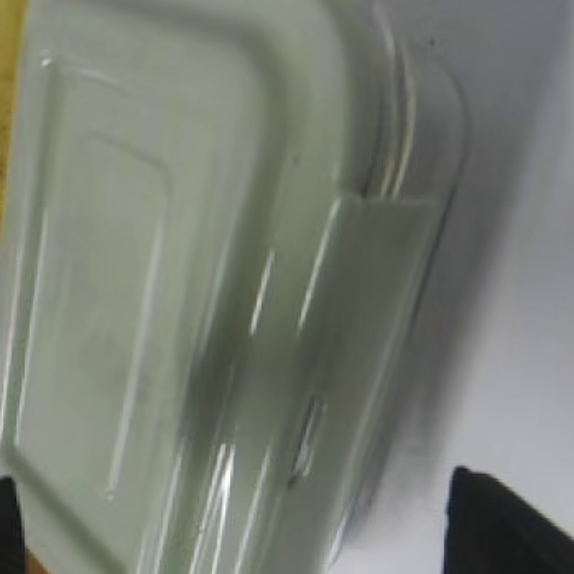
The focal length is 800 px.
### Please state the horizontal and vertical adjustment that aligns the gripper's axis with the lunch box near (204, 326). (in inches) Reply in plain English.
Shift it 0.2 inches left and 0.8 inches up.

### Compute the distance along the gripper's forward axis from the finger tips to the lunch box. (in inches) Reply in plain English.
It's 1.2 inches.

